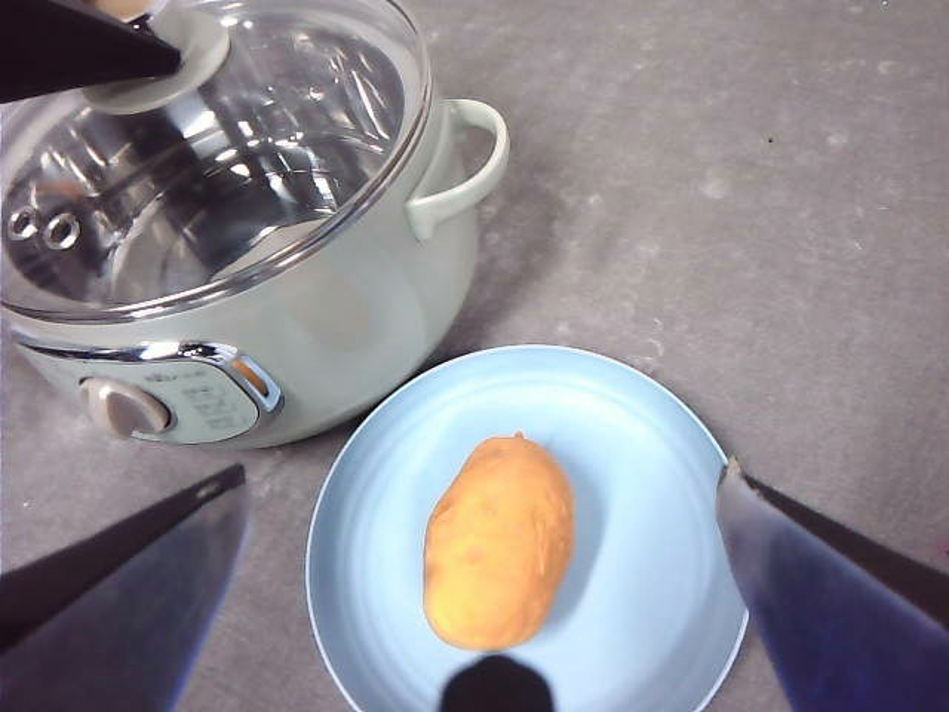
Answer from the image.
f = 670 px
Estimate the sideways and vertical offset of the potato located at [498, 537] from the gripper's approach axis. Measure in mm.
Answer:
Move 5 mm right and 92 mm down.
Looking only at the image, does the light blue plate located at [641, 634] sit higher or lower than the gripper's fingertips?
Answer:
In the image, the light blue plate located at [641, 634] appears lower than the gripper's fingertips.
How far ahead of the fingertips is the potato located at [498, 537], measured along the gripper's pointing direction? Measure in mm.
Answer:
Around 106 mm forward.
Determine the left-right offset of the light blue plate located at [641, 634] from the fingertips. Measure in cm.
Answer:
1.3 cm right or so.
